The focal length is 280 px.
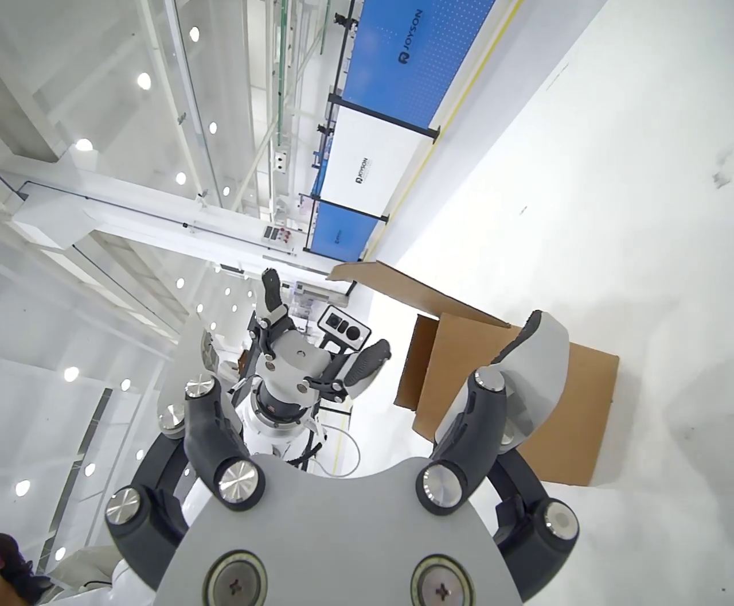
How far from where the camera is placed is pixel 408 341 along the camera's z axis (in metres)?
0.495

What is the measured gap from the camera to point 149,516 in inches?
2.32

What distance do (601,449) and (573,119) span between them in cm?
26.5

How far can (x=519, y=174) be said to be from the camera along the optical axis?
0.292 m

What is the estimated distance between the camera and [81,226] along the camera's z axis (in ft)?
9.042

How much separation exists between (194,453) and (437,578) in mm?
58

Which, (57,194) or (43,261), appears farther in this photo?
(43,261)

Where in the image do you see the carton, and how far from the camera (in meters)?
(580, 414), 0.151 meters

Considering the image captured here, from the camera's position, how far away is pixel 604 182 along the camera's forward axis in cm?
18.4

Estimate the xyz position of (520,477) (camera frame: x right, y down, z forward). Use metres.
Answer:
(0.048, 0.050, 0.072)

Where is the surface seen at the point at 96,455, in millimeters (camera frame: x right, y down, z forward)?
(-3691, 2316, 3836)

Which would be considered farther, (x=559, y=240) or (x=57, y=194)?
(x=57, y=194)

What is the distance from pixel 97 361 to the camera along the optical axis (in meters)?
3.859

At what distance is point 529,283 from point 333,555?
0.259 m

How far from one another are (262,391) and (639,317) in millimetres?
329

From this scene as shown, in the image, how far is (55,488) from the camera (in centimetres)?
325.7

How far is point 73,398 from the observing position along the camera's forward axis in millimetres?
3514

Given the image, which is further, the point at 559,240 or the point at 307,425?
the point at 307,425
